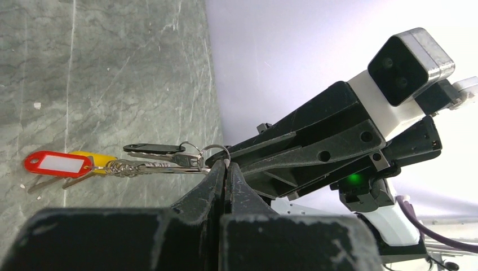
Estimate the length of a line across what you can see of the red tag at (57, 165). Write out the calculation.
Actual size ≈ 1.9 cm
Opposite edges: (57, 175), (59, 152)
Size in pixels = sqrt((59 - 57)^2 + (175 - 152)^2) = 23 px
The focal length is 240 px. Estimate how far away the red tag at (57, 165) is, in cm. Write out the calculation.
Depth = focal length * actual size / size in pixels = 240 * 1.9 / 23 = 19.8 cm
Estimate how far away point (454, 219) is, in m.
0.673
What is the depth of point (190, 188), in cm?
48.9
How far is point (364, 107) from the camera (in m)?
0.185
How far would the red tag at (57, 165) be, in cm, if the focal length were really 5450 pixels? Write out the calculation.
Depth = focal length * actual size / size in pixels = 5450 * 1.9 / 23 = 450.2 cm
